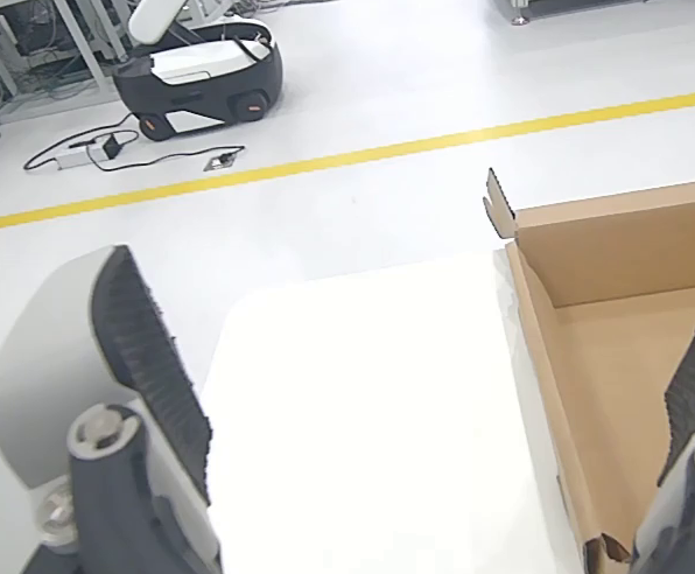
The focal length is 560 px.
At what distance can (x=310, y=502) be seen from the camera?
34.3cm

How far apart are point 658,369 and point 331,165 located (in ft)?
6.04

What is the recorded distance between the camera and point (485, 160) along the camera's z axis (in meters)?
1.87

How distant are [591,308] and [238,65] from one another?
2.27m

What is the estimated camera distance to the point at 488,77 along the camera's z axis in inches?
91.97

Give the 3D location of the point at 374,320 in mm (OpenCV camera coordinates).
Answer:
(22, 26, 446)

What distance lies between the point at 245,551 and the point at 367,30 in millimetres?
3200

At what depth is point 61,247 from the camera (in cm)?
209.8

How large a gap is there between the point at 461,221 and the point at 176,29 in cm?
170.1

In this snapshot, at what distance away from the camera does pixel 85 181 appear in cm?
248.1

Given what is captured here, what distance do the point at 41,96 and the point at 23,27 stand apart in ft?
1.61

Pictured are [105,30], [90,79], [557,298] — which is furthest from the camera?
[90,79]

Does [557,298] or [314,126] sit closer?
[557,298]

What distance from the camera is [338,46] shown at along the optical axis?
3023mm

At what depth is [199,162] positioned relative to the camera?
7.706 feet

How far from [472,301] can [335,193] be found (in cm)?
154.1

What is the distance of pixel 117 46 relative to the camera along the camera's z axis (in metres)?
3.28

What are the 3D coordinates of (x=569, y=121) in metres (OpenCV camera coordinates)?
(0.798, -0.596, 1.921)

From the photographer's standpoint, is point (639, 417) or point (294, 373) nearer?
point (639, 417)

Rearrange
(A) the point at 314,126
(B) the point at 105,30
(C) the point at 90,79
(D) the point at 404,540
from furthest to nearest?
1. (C) the point at 90,79
2. (B) the point at 105,30
3. (A) the point at 314,126
4. (D) the point at 404,540

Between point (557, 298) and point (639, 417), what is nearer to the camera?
point (639, 417)

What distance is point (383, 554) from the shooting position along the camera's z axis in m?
0.31

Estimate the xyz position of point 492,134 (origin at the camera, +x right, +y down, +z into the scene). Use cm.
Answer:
(52.9, -55.6, 198.4)
